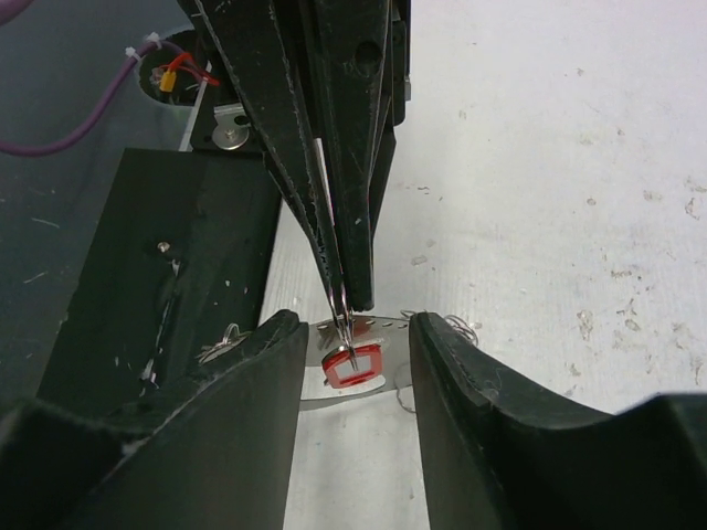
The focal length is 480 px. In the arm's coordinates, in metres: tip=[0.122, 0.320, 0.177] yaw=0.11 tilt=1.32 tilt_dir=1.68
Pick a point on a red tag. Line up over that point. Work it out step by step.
Red tag: pixel (344, 375)
Spot straight below the gripper: (357, 341)
Offset right in the picture ≈ -0.005 m
Offset up in the picture ≈ -0.010 m
Picture right, in the arm's axes = (cos(yaw), sin(yaw)) = (cos(0.11), sin(0.11)) = (0.994, 0.110)
Picture up, in the arm's axes = (-sin(yaw), cos(yaw)) = (-0.110, 0.994)
Move = offset right × picture right + offset up × picture up = -0.005 × (0.994, 0.110) + (-0.010) × (-0.110, 0.994) = (-0.004, -0.010) m
Target = tip + move = (0.122, 0.320) + (-0.004, -0.010) = (0.118, 0.310) m
Distance to move = √((-0.004)² + (-0.010)²) = 0.011 m
Already lined up (within 0.02 m)? 0.011 < 0.02, so yes
